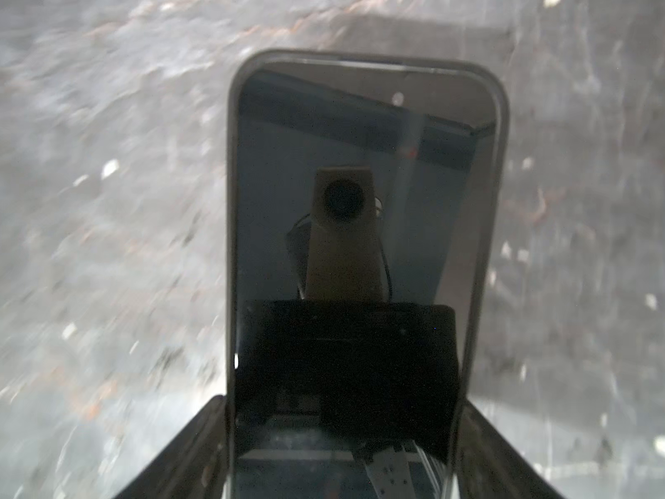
[INFO] depth reading for the point at (51, 282): 0.14 metres
[INFO] depth reading for the grey phone case @ (230, 216): 0.11 metres
[INFO] depth reading for the point at (567, 349): 0.09 metres
[INFO] depth reading for the point at (52, 322): 0.14 metres
[INFO] depth reading for the point at (103, 116): 0.12 metres
[INFO] depth reading for the point at (152, 178): 0.12 metres
